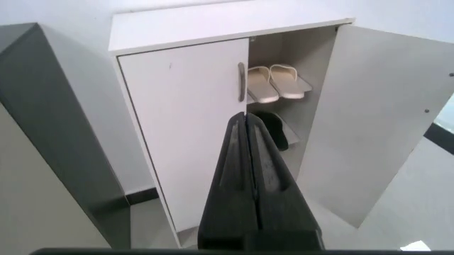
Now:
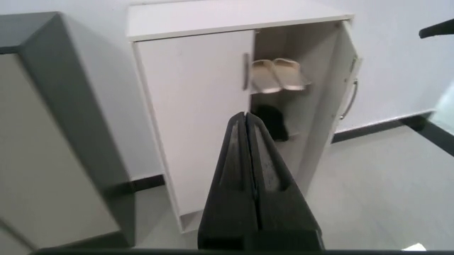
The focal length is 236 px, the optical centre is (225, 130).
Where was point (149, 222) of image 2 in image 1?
[145, 237]
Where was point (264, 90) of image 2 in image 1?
[261, 99]
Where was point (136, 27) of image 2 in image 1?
[119, 39]
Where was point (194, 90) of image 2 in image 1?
[186, 104]
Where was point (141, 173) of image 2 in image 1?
[135, 186]
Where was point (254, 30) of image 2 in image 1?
[249, 38]
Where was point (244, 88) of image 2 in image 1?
[240, 100]
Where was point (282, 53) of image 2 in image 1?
[279, 59]
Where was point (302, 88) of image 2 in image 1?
[301, 96]
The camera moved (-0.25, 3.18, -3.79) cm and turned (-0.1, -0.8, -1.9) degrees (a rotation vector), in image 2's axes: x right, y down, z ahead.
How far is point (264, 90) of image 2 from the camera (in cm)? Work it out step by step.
Match in image 1: (261, 99)
Lens distortion: small
Without the rotation = (261, 99) rotated by (0.1, 0.8, 1.9) degrees = (265, 100)
Disparity in y = 100 − 90 = 10 px
Pixels from centre = 100 − 130 = -30 px
Depth = (focal length × move down − pixels from centre × move ahead) / disparity = (236 × 3.18 − (-30) × (-3.79)) / 10 = (750.48 − 113.7) / 10 = 636.78 / 10 = 63.7 cm
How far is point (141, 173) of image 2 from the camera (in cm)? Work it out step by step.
Match in image 1: (135, 186)
Lens distortion: small
Without the rotation = (135, 186) rotated by (0.1, 0.8, 1.9) degrees = (137, 182)
Disparity in y = 182 − 173 = 9 px, too small to triangulate
Estimated depth ≈ 99.4 cm
